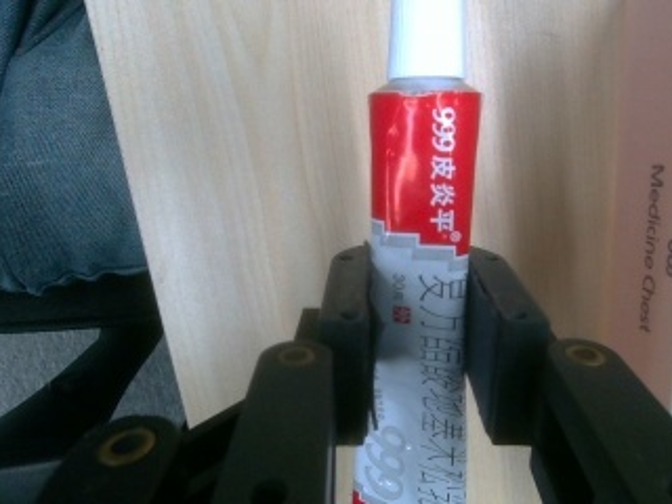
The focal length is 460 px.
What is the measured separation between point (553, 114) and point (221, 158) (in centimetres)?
13.1

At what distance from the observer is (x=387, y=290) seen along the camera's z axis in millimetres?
76

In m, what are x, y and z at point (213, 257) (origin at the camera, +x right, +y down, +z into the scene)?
(-0.051, 0.002, 0.196)

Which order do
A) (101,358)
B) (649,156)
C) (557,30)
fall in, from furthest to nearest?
(101,358) > (557,30) > (649,156)

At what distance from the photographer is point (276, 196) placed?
0.188 metres

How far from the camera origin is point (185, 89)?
0.181 meters

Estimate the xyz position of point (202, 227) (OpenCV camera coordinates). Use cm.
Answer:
(-5.5, -1.0, 19.4)

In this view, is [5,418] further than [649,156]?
Yes

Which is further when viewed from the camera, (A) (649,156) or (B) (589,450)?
(A) (649,156)

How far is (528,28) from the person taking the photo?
163mm

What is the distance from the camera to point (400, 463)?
8.5 centimetres

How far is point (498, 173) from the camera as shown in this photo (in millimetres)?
176

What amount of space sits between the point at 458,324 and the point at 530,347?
0.56 inches

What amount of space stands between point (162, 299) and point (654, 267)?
189mm

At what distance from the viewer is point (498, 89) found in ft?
0.555

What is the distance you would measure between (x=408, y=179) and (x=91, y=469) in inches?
2.16

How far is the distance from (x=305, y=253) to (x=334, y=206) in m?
0.023

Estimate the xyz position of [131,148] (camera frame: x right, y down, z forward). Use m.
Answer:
(-0.081, -0.042, 0.189)

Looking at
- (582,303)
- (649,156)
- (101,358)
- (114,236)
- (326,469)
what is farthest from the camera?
(101,358)

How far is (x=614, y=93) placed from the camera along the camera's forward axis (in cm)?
16.4

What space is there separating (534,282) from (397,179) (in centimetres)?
13.8

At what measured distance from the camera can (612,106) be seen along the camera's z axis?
16.6 centimetres

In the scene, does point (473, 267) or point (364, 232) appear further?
point (364, 232)
